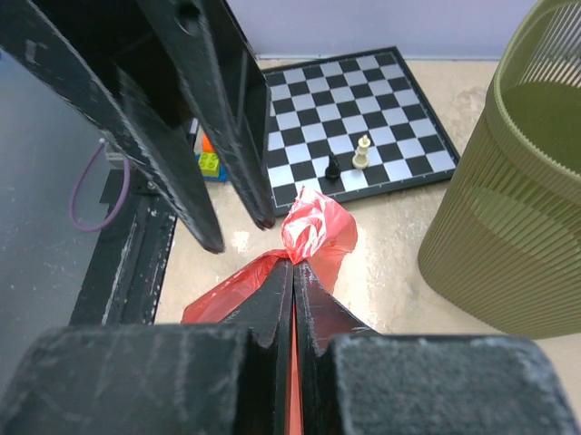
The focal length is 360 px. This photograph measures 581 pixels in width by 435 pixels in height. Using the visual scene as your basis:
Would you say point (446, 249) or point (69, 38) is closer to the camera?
point (69, 38)

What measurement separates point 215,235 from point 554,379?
13.4 cm

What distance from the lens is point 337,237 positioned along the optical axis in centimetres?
14.9

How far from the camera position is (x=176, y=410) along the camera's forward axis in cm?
2.9

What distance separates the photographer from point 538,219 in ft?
0.854

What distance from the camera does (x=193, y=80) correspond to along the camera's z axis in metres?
0.127

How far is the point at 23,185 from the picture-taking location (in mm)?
584

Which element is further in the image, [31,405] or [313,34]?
[313,34]

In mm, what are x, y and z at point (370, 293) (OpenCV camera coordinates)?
(99, 95, 486)

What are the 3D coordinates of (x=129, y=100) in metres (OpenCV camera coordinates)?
(-0.066, -0.049, 0.140)

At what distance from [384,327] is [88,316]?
39.5 cm

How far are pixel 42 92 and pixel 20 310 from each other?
43.8 centimetres

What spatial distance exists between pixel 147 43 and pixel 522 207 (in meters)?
0.266

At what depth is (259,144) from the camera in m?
0.166

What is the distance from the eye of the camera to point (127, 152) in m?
0.137

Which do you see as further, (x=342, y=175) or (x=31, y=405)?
(x=342, y=175)

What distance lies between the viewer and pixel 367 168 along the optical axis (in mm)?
558
